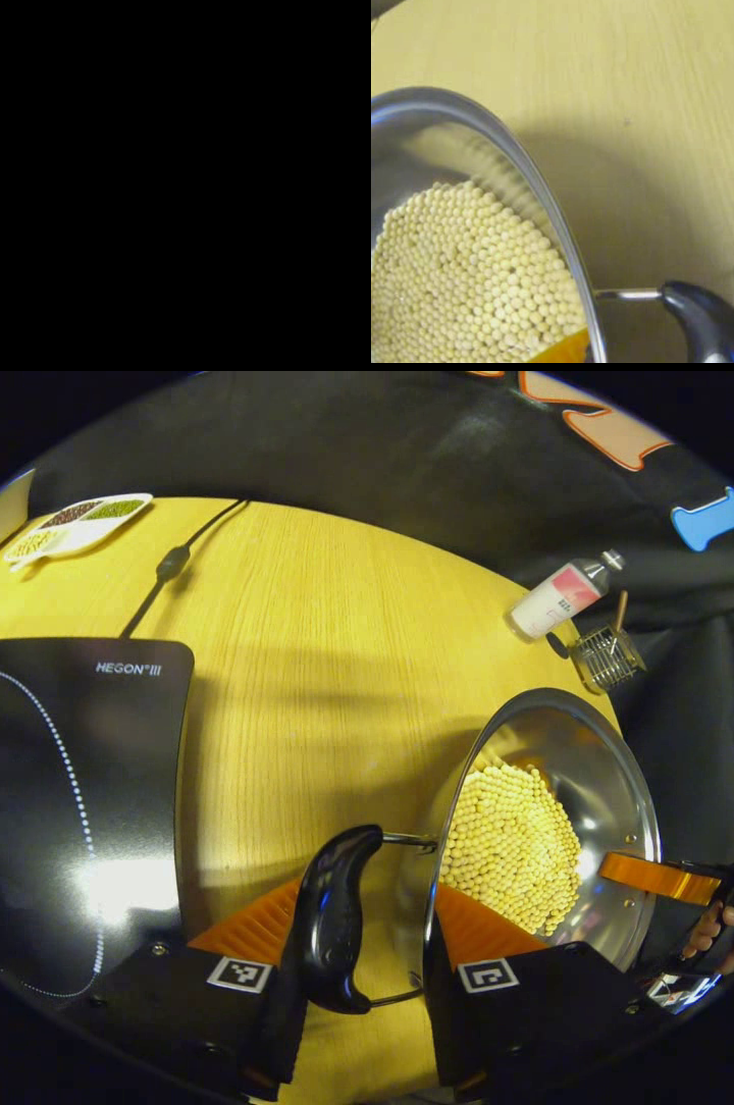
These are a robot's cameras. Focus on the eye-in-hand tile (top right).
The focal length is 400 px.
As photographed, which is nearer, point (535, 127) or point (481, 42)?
point (535, 127)

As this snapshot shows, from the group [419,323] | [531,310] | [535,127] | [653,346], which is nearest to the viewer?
[653,346]

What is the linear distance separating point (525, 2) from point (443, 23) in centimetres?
11.5

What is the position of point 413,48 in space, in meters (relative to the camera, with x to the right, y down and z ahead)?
(-0.169, -0.165, 0.407)

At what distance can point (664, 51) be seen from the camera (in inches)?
9.53

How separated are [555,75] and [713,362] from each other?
0.800 ft

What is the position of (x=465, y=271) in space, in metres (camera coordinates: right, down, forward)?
(-0.055, 0.061, 0.229)

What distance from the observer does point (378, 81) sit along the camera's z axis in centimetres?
41.7

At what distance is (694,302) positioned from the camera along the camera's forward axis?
0.104 m

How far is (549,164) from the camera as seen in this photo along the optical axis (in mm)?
253

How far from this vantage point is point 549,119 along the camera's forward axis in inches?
10.53

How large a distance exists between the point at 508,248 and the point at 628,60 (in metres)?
0.161

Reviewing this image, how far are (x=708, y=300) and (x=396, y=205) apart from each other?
22.6 centimetres

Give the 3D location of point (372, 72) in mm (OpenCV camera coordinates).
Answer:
(-236, -146, 437)

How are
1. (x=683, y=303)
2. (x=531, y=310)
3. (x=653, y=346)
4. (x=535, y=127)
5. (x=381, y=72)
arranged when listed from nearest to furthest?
(x=683, y=303), (x=653, y=346), (x=531, y=310), (x=535, y=127), (x=381, y=72)

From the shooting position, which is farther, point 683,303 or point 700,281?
point 700,281

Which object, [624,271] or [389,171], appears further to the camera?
[389,171]

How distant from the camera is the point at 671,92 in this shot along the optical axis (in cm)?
22.8

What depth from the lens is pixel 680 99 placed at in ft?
0.732

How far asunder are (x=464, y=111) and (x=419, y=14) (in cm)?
37.4

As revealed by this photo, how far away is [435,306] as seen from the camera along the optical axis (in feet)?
0.760

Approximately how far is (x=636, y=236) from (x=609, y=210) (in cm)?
2.4

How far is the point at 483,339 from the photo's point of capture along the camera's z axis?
205 mm
